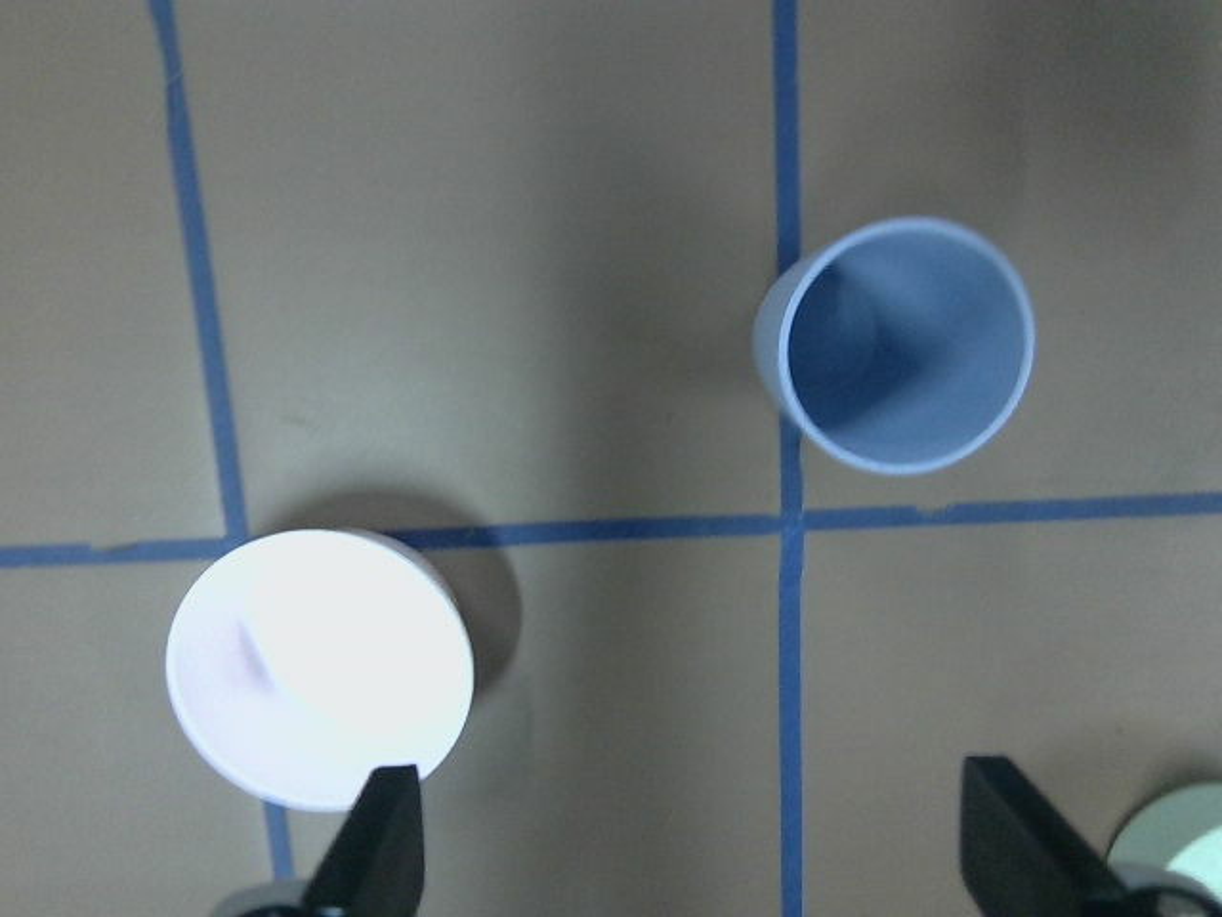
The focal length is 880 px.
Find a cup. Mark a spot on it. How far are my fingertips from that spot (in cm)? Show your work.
Where the fingertips would meet: at (684, 778), depth ≈ 16.0 cm
Cup: at (898, 335), depth ≈ 35.3 cm
Ahead = object depth − fingertip depth = 35.3 − 16.0 = 19.3 cm
Right of the fingertips ≈ 10.0 cm
Down from the fingertips ≈ -10.7 cm
Distance = √(ahead² + right² + down²) = √(19.3² + 10.0² + (-10.7)²) = 24.2 cm
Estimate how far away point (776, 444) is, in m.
0.38
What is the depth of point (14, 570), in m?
0.39
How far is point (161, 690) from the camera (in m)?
0.40
